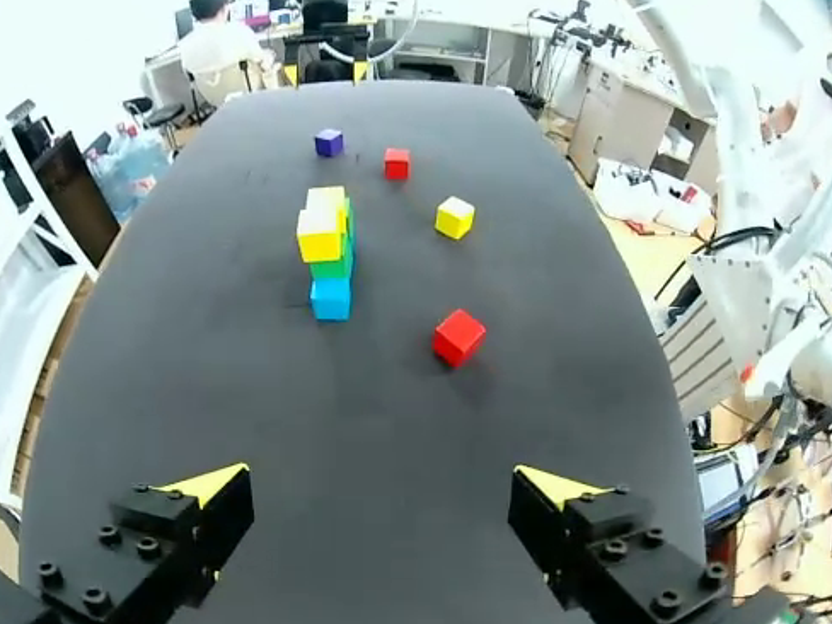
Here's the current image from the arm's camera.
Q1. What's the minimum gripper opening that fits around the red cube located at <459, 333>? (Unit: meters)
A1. about 0.042 meters

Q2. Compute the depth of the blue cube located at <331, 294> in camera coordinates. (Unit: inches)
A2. about 11.9 inches

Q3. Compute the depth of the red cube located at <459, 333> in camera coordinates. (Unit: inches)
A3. about 11.1 inches

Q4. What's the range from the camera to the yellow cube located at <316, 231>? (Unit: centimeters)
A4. about 25.9 centimeters

